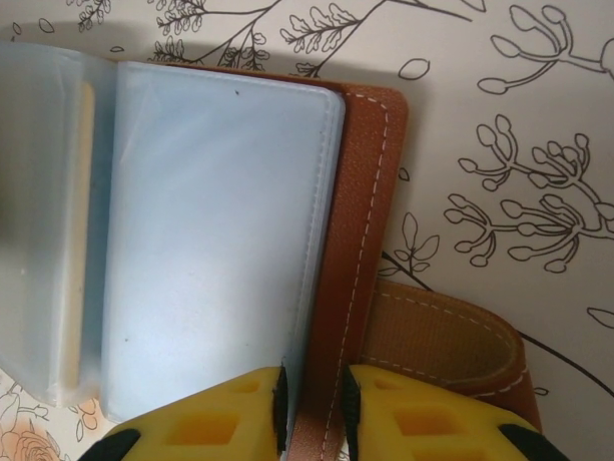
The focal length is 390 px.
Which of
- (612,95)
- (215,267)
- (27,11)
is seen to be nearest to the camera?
(612,95)

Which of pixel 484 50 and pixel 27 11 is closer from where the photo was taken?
pixel 484 50

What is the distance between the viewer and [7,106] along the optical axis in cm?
10.5

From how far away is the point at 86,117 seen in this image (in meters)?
0.096

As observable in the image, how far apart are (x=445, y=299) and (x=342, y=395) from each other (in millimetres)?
32

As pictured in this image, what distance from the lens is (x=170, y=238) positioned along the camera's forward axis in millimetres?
95

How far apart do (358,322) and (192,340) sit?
0.138 ft

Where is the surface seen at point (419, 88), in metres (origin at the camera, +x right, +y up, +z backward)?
(0.023, 0.030, -0.081)

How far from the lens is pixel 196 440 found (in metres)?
0.069

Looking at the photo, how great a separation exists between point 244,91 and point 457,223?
0.053m

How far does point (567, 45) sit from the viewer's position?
7.1 centimetres

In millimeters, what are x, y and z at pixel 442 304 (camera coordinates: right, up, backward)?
(29, -16, -83)

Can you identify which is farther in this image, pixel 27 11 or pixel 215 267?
pixel 27 11

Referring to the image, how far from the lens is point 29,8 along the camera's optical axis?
0.120 metres

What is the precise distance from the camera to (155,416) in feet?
0.217

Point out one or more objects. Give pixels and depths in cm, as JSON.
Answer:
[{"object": "pale tan card", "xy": [84, 224], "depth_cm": 10.2}]

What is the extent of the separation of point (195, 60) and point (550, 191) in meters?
0.088

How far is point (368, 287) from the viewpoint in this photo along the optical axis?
3.31 inches
